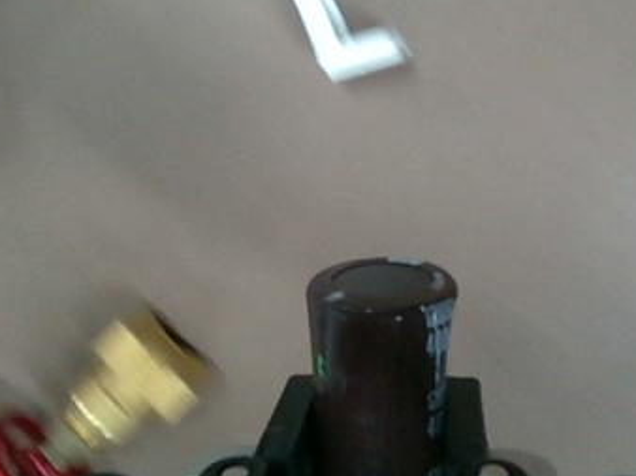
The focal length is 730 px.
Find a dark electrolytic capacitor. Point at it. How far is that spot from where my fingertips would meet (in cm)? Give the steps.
Where the fingertips would meet: pixel (381, 445), depth ≈ 16.4 cm
Dark electrolytic capacitor: pixel (377, 311), depth ≈ 13.6 cm
Forward = object depth − fingertip depth = 13.6 − 16.4 = -2.8 cm
Right of the fingertips ≈ 0.1 cm
Down from the fingertips ≈ -3.6 cm
Total distance = √(forward² + right² + down²) = √((-2.8)² + 0.1² + (-3.6)²) = 4.6 cm
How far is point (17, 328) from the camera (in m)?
0.272
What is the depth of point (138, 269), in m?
0.270
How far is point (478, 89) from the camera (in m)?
0.263
